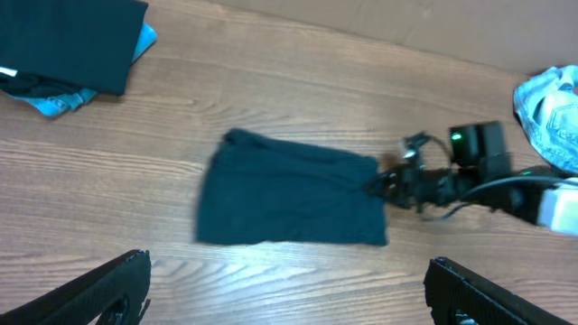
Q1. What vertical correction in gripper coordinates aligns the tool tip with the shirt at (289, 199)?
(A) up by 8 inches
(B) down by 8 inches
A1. (B)

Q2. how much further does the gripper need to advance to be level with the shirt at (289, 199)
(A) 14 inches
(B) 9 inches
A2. (A)

